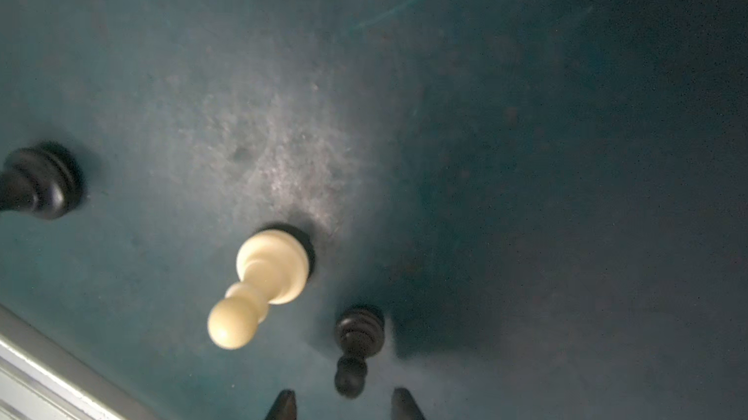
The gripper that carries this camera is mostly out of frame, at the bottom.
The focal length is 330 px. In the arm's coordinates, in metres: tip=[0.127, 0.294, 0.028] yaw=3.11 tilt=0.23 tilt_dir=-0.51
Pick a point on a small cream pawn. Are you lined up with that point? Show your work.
Small cream pawn: pixel (273, 256)
Spot straight below the gripper: (346, 360)
Error right in the picture: about -0.019 m
Error up in the picture: about 0.040 m
Picture right, in the arm's axes = (cos(yaw), sin(yaw)) = (cos(3.11), sin(3.11)) = (-1.000, 0.032)
Picture up, in the arm's axes = (-sin(yaw), cos(yaw)) = (-0.032, -1.000)
Move = error right * picture right + error up * picture up = -0.019 * (-1.000, 0.032) + 0.040 * (-0.032, -1.000) = (0.018, -0.041) m
Goal = tip + move = (0.127, 0.294) + (0.018, -0.041) = (0.145, 0.253) m
Length of the move = sqrt(0.018^2 + (-0.041)^2) = 0.045 m
Lined up (within 0.02 m)? 0.045 >= 0.02, so no
